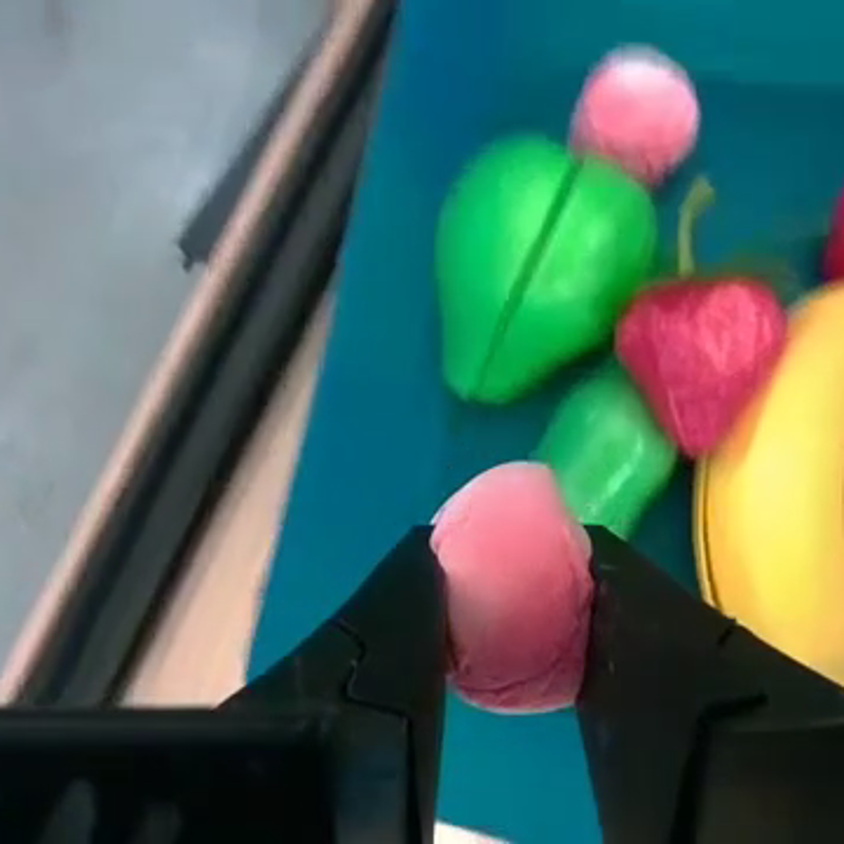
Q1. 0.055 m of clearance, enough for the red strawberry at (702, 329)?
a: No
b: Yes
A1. b

